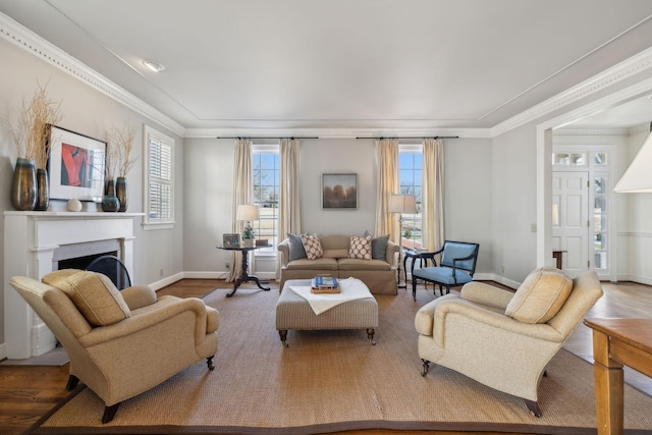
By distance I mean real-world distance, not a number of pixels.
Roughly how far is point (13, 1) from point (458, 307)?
418 cm

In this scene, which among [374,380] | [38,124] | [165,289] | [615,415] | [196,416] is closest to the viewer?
[615,415]

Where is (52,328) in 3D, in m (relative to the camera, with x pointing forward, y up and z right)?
(1.83, -0.72, -1.77)

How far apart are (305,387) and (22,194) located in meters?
2.97

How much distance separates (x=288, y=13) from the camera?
237 centimetres

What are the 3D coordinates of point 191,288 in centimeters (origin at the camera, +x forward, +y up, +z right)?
(491, -124, -234)

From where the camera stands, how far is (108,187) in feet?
11.8

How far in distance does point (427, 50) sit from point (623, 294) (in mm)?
5098

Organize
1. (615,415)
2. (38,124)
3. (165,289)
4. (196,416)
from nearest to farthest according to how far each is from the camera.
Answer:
(615,415) < (196,416) < (38,124) < (165,289)

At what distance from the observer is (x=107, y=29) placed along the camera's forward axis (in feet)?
8.48

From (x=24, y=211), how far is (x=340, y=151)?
4502mm

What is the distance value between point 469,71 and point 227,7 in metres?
2.69

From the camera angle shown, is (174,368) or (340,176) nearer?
(174,368)

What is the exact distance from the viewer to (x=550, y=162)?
4.36 m

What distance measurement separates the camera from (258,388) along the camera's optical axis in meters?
2.10

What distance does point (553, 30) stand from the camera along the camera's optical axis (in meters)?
2.56

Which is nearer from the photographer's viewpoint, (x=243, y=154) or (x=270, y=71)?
(x=270, y=71)

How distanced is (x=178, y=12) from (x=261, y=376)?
10.1 ft

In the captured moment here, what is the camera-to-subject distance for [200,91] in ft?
12.7

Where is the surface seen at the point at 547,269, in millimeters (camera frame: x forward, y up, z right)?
(2121, -390, 1662)

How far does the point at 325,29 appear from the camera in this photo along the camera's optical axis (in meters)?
2.56

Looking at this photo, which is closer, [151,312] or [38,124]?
[151,312]

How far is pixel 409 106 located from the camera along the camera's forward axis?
439 cm
